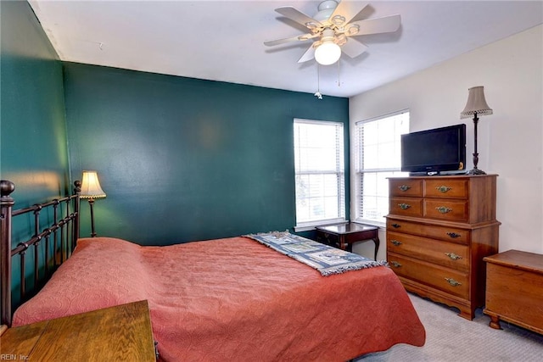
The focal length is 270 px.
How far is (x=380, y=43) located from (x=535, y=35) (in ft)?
4.25

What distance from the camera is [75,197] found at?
2.48 meters

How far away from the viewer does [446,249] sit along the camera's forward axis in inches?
105

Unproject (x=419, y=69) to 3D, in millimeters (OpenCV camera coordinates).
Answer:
(1792, -1345, 3291)

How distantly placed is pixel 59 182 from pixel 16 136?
1.06 m

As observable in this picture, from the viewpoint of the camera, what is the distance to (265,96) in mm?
3795

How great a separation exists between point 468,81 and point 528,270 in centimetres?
191

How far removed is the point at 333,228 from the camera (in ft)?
12.6

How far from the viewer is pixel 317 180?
422 cm

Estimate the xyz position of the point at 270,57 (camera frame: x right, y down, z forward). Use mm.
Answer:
(-13, -1281, 2812)

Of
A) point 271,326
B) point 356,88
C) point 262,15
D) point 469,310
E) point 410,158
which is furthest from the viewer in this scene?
point 356,88

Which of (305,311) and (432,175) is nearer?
(305,311)

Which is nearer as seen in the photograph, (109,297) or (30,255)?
(109,297)

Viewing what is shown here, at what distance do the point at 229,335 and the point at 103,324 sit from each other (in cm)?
61

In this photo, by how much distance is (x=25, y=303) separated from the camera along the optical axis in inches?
43.9

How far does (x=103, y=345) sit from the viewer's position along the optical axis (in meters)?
0.90

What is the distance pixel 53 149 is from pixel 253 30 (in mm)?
1916

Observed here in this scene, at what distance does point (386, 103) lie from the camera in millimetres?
3793

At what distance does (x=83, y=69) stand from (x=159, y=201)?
1580mm

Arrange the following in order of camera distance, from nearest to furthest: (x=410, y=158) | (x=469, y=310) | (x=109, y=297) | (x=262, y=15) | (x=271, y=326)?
(x=109, y=297), (x=271, y=326), (x=262, y=15), (x=469, y=310), (x=410, y=158)

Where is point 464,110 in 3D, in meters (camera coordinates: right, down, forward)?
(1.87, -0.68, 2.64)

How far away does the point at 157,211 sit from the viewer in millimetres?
3166

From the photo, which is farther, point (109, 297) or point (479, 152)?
point (479, 152)
